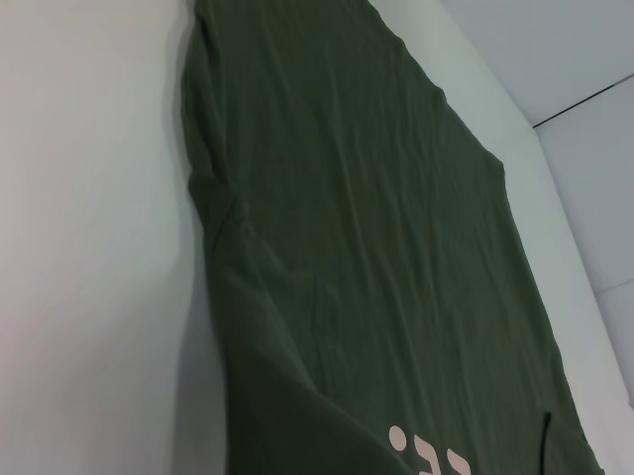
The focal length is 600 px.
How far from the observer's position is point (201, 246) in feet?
0.900

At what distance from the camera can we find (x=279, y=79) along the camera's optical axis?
15.87 inches

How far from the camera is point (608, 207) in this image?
1.064 meters

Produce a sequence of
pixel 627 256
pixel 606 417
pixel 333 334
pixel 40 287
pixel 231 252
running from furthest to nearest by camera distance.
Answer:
pixel 627 256 → pixel 606 417 → pixel 333 334 → pixel 231 252 → pixel 40 287

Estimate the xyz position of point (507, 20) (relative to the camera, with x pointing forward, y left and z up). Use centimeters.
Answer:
(101.3, -32.8, 36.9)

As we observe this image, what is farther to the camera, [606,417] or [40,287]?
[606,417]

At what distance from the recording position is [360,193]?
43.1 cm

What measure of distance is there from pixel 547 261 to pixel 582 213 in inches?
12.75

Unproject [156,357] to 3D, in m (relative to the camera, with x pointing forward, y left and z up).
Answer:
(0.228, 0.058, -0.044)

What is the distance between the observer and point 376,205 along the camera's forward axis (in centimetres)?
44.6

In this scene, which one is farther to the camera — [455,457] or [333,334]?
[455,457]

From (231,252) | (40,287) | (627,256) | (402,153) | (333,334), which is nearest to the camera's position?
(40,287)

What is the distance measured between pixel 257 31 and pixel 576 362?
552mm

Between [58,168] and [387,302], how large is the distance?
0.229m

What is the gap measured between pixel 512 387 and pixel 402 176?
200mm

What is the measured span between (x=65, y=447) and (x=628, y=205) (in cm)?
106.2

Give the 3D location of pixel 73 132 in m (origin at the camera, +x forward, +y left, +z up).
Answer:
(0.242, 0.094, 0.044)

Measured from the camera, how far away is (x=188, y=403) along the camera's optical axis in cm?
23.2

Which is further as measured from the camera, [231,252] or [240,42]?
[240,42]

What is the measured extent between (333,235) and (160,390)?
0.573 ft

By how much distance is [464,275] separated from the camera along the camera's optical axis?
1.758 ft

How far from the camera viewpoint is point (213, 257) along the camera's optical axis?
0.898 ft

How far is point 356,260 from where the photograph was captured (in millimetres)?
383
